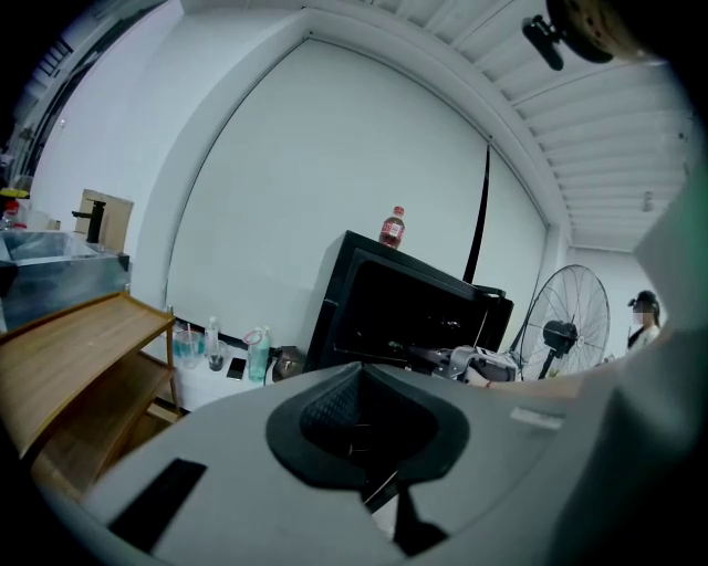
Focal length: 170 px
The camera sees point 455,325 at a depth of 377 mm.
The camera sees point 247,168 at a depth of 600 mm.
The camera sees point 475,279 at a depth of 1092 mm.
